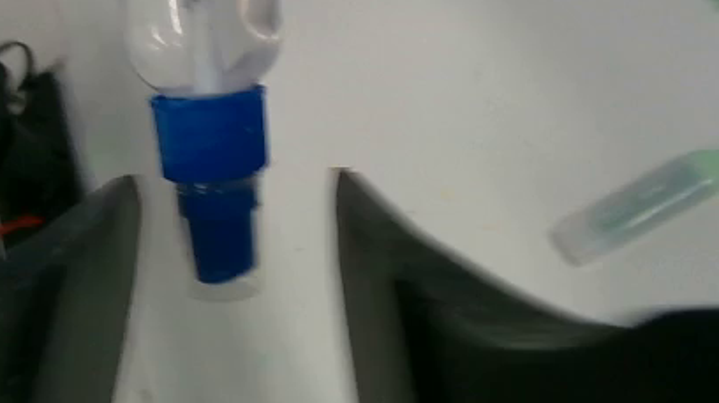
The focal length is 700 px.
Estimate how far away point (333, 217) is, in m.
0.423
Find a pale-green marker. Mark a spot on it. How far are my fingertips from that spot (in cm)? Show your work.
Where the fingertips would meet: pixel (236, 188), depth ~ 14.9 cm
Pale-green marker: pixel (689, 180), depth ~ 34.1 cm
Ahead = object depth - fingertip depth = 34.1 - 14.9 = 19.2 cm
Right of the fingertips ~ 21.8 cm
Down from the fingertips ~ 2.1 cm
Distance = sqrt(ahead**2 + right**2 + down**2) = sqrt(19.2**2 + 21.8**2 + 2.1**2) = 29.1 cm
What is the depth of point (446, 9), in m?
0.464
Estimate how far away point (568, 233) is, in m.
0.361
